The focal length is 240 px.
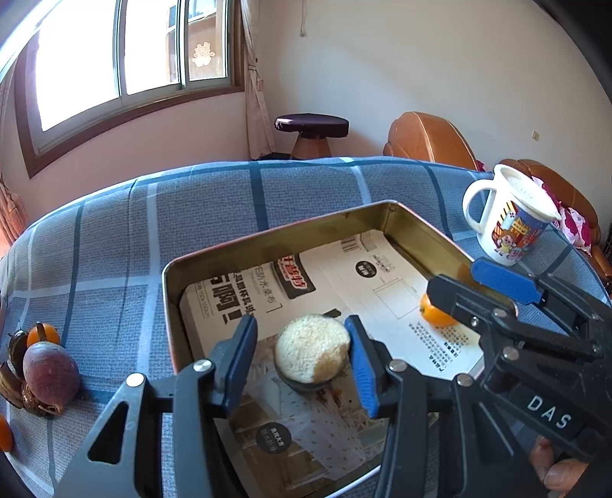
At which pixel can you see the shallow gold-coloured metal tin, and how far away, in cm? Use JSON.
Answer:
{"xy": [268, 237], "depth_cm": 16.8}

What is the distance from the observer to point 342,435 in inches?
4.01

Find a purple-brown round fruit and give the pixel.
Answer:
(50, 374)

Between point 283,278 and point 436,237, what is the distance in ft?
0.423

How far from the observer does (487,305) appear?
79 mm

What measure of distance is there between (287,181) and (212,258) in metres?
0.105

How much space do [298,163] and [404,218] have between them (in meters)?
0.117

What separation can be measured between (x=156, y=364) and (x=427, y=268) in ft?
0.759

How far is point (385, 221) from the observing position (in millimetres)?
212

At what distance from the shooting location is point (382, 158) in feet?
0.803

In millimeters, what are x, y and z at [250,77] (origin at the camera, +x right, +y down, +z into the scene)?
(-434, -1641, 1574)

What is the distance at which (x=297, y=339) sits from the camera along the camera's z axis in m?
0.103

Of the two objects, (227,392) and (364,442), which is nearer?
(227,392)

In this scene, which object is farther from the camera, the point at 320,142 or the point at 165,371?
the point at 320,142

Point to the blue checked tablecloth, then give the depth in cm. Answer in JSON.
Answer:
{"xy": [191, 214], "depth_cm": 19.4}

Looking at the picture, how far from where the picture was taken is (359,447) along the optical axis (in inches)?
3.79

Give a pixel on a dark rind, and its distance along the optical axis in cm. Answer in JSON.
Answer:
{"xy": [312, 351], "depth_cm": 9.9}

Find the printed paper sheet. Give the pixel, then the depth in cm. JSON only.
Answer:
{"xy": [383, 284], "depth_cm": 18.3}

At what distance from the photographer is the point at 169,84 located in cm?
99.2

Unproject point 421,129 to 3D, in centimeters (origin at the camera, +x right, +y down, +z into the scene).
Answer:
(62.0, -67.0, 92.7)

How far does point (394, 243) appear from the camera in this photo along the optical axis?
21.7cm

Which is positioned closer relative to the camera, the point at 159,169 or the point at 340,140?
the point at 159,169
